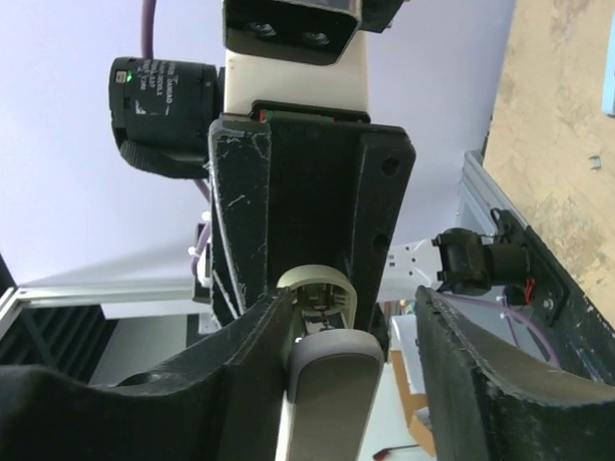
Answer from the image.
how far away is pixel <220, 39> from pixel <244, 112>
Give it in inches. 23.6
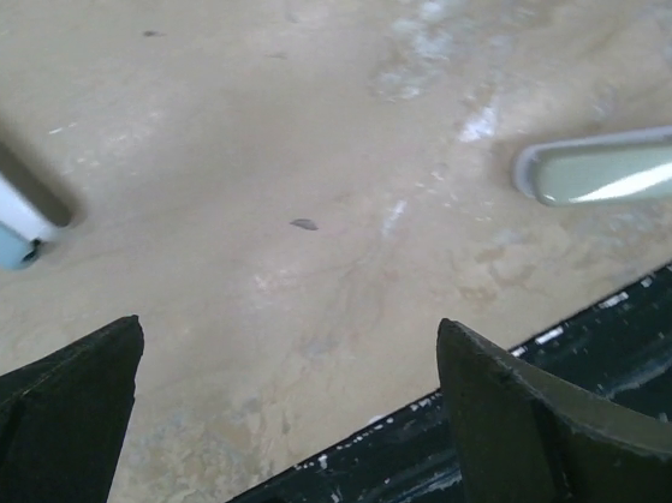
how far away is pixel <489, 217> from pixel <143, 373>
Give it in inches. 8.9
